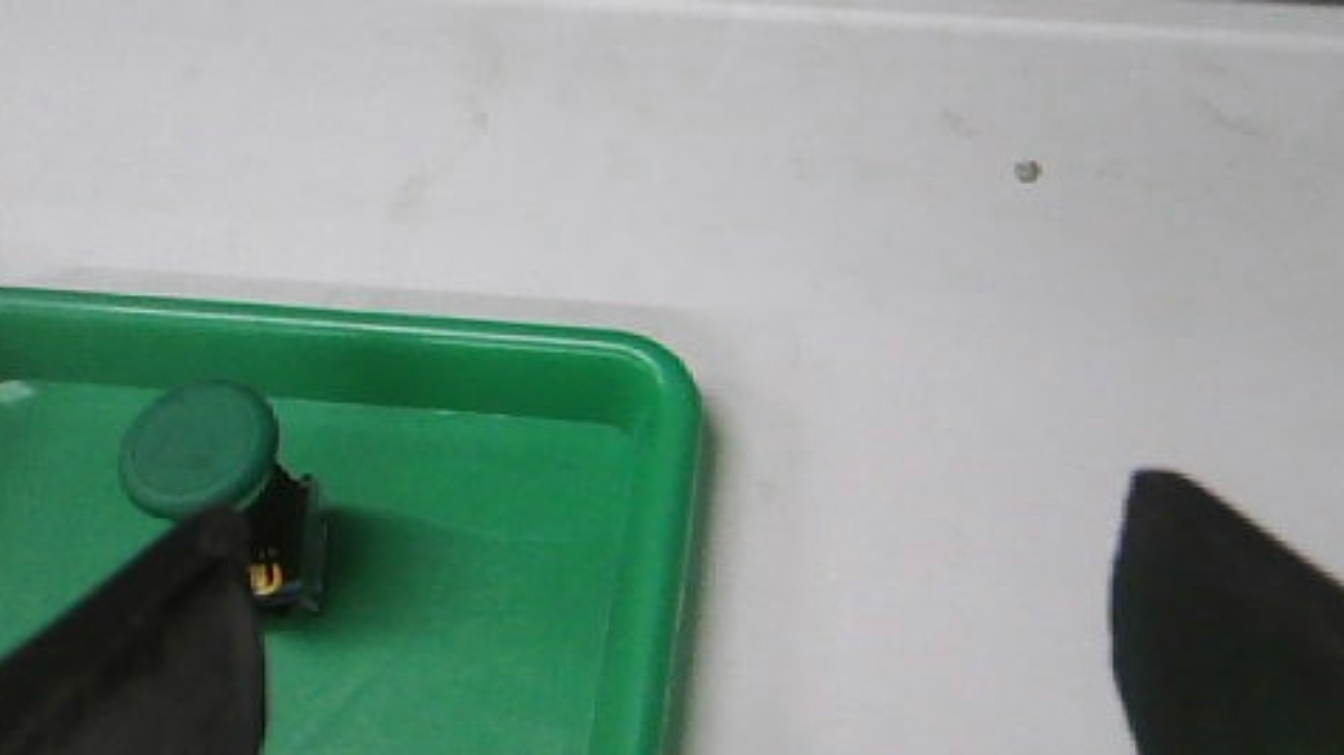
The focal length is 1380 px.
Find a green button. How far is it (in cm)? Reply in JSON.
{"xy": [201, 446], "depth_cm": 34.3}
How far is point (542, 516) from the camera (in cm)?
41.3
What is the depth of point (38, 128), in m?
0.515
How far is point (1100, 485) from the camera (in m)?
0.416
